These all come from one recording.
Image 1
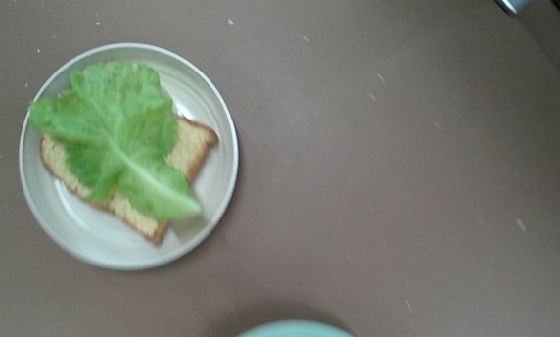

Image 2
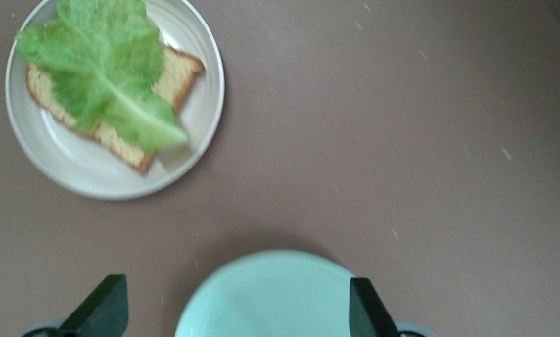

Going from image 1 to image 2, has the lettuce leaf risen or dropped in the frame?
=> Risen
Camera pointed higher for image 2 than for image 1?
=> No
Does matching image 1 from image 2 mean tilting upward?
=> Yes
